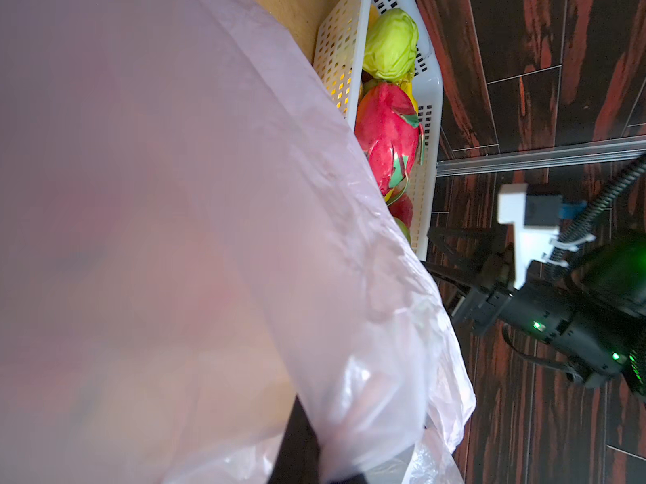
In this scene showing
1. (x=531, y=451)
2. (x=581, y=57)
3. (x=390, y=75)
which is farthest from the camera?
(x=531, y=451)

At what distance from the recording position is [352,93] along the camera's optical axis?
0.878ft

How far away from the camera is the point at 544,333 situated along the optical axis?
27.3 centimetres

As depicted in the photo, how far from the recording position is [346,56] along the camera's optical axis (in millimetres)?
288

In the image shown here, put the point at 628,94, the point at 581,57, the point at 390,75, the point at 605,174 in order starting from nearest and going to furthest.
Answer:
the point at 390,75 → the point at 581,57 → the point at 628,94 → the point at 605,174

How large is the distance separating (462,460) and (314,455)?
0.794m

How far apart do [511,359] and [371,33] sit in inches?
27.29

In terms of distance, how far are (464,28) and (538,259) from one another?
15.37 inches

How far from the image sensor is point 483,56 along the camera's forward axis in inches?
19.58

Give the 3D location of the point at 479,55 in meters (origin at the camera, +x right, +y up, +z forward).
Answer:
(0.276, 0.309, 0.497)

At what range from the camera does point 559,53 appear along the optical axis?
1.521 feet

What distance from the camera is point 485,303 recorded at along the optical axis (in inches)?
10.74

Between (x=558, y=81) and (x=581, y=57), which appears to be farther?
(x=558, y=81)

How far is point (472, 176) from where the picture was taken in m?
0.809

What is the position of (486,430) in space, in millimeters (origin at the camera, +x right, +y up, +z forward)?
(375, -406, 633)

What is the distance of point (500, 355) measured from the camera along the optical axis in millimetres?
655

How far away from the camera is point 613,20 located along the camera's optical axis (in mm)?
404

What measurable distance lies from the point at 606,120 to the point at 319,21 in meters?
0.612

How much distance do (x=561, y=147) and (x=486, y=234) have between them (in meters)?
0.550

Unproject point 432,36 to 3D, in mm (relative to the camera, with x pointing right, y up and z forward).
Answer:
(188, 332, 484)

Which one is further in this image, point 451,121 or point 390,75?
point 451,121

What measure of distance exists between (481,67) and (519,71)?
0.063m

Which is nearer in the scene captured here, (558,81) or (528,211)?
(528,211)
